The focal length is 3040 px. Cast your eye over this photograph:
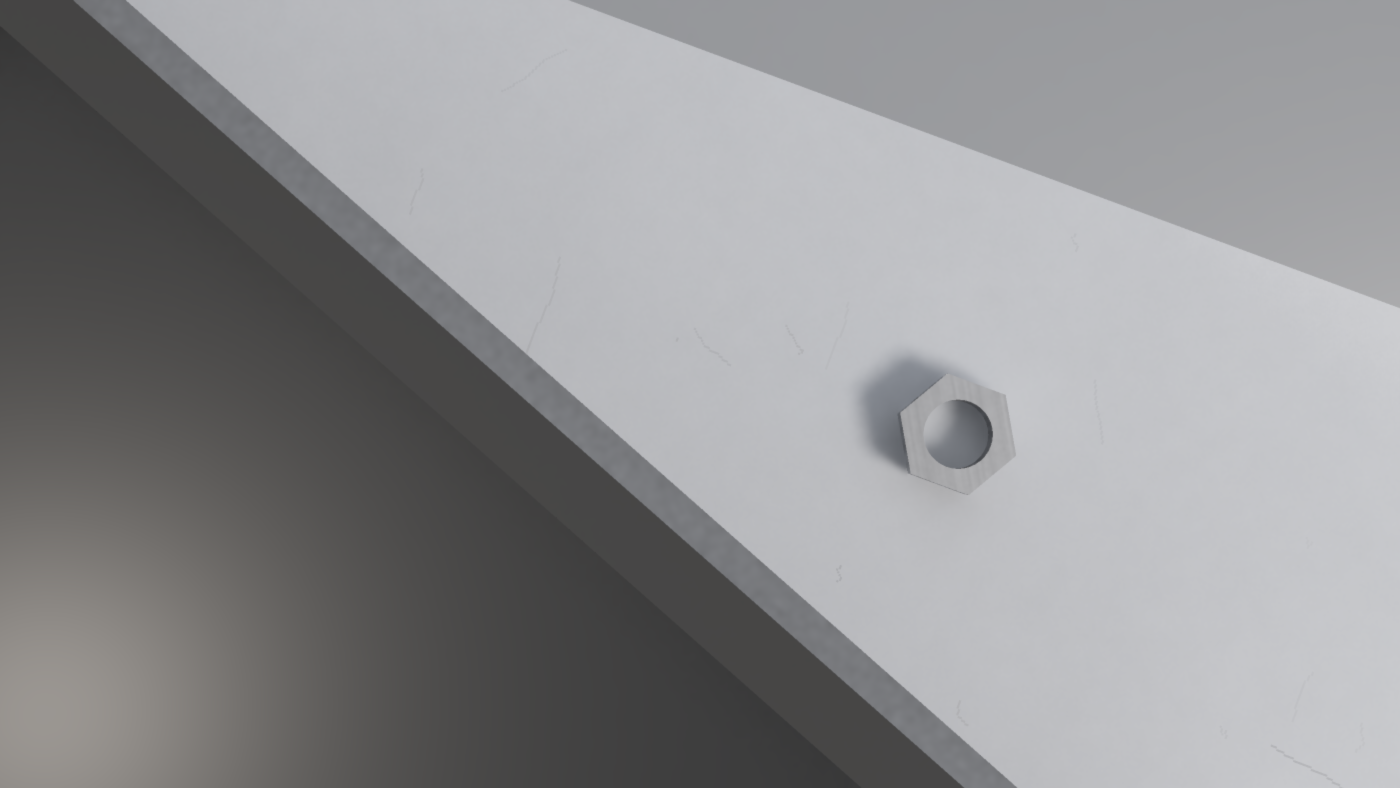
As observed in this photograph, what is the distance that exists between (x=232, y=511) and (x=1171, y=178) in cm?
91.4

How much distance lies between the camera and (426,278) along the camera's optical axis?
0.402m

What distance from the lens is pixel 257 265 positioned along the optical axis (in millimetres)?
462

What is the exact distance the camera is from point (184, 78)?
35.1cm

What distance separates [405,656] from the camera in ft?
1.512

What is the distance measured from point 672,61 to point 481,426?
0.180 meters

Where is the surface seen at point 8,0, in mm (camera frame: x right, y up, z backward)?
(-67, 38, -296)

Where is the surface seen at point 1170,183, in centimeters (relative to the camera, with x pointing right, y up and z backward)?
(20.5, 9.2, -132.6)

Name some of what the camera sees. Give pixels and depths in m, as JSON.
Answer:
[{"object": "nut", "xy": [993, 418], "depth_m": 0.455}]

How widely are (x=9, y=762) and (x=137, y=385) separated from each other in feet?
0.198

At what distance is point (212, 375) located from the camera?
0.462 metres

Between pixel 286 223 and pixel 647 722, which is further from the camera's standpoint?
pixel 647 722

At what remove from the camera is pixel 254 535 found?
18.17 inches

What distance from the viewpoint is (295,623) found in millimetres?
461

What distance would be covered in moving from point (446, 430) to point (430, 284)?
0.073m

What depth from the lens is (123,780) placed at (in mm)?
461

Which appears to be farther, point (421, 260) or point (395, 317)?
point (421, 260)
